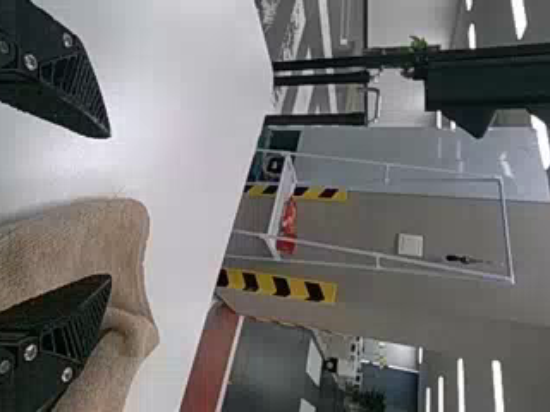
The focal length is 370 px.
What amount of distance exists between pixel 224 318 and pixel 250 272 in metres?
0.706

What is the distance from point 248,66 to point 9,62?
1.614ft

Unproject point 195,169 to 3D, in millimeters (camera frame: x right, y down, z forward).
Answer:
(-98, -45, 448)

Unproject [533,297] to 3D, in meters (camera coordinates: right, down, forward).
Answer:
(1.200, 0.428, 1.818)

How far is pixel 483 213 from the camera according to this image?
2095mm

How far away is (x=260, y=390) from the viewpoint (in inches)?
145.13

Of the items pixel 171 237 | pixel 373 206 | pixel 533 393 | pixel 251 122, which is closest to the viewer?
pixel 171 237

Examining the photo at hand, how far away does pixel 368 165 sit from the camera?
2374 millimetres

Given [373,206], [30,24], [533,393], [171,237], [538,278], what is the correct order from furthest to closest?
[533,393] → [373,206] → [538,278] → [171,237] → [30,24]

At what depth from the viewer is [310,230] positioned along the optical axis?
7.418 feet

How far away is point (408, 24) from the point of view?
6463 mm

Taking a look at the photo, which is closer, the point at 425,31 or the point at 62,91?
the point at 62,91

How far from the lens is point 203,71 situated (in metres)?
0.451

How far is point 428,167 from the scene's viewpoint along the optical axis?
2.296 meters

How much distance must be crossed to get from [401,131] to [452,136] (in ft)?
0.997

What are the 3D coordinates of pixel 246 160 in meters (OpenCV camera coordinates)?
(-0.047, -0.074, 0.602)

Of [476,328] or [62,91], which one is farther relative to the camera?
[476,328]

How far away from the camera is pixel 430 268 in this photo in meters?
2.012

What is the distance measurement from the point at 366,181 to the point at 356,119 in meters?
0.477

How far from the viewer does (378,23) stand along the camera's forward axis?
257.99 inches

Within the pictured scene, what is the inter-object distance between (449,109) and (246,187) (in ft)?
4.167

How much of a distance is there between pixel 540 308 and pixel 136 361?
2048mm

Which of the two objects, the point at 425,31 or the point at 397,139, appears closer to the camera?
the point at 397,139
